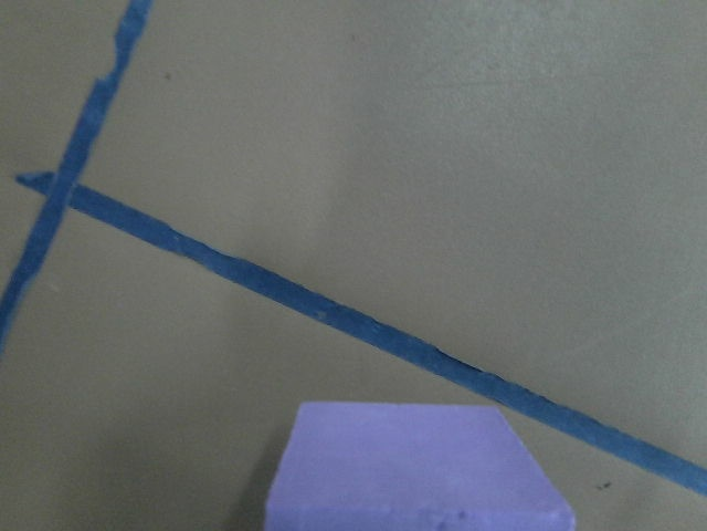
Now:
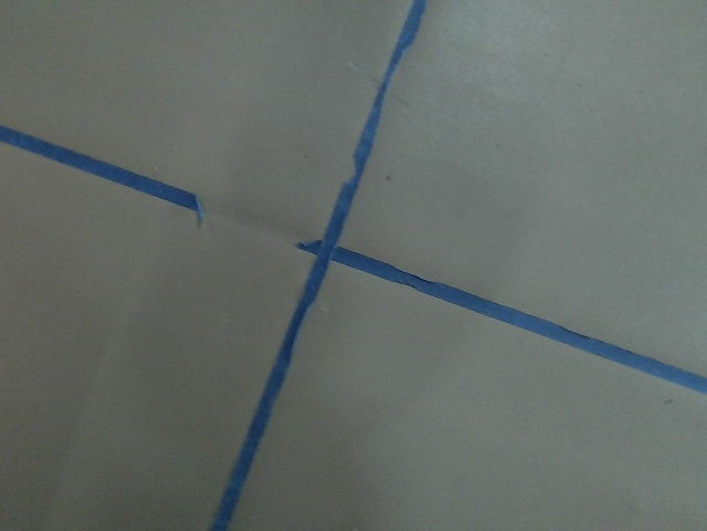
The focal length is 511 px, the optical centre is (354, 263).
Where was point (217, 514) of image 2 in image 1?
out of view
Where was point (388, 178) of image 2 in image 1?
[169, 77]
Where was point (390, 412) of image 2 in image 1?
[147, 460]
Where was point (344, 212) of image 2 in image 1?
[93, 129]
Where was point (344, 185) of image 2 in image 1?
[96, 83]
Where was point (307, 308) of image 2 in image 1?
[26, 282]
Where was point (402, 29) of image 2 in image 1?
out of view
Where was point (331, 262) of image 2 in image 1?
[68, 210]
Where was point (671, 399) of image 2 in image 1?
[608, 483]
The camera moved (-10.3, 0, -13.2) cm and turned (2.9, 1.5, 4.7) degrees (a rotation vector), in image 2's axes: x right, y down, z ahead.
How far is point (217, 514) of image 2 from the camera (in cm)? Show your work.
In image 1: out of view, so can't triangulate
Depth ~ 32.6 cm
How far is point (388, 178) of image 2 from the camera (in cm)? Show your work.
In image 1: (169, 77)
Lens distortion: small
With the camera's turn undone = (169, 77) rotated by (-2.9, -1.5, -4.7) degrees = (143, 120)
Shift in x = 143 - 388 = -245 px
Pixels from centre = 143 - 354 = -211 px
Depth = (focal length * move right - pixels from centre * move ahead) / shift = (511 * (-10.3) - (-211) * (-13.2)) / (-245) = (-5263.3 - 2785.2) / (-245) = -8048.5 / (-245) = 32.9 cm
